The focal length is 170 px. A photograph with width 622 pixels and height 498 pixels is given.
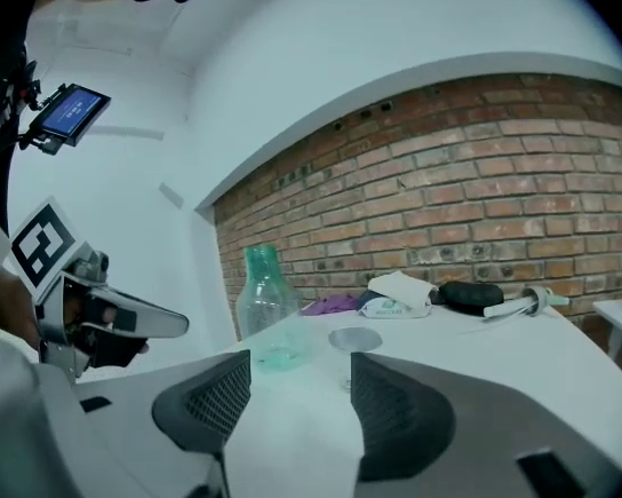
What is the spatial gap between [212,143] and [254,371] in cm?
119.7

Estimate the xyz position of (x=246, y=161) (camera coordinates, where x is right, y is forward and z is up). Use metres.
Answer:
(-0.289, 0.731, 0.408)

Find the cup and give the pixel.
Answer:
[355, 340]

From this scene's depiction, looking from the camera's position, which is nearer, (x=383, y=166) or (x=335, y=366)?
(x=335, y=366)

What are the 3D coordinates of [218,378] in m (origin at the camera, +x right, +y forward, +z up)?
(-0.046, 0.066, -0.065)

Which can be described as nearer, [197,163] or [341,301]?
[341,301]

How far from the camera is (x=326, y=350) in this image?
332 millimetres

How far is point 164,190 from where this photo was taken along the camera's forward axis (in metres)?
1.005

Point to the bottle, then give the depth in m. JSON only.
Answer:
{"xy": [264, 298], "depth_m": 0.281}

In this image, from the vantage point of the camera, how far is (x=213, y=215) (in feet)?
4.006

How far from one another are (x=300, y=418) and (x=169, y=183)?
5.059 feet

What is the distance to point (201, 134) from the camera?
0.987 m

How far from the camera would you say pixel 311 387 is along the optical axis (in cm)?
22.6

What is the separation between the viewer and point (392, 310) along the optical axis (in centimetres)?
42.5

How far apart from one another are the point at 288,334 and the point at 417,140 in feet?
2.158

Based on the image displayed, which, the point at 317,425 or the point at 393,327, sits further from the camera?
the point at 393,327

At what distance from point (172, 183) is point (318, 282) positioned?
1296mm

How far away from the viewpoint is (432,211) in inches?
18.51

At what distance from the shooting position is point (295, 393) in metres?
0.215
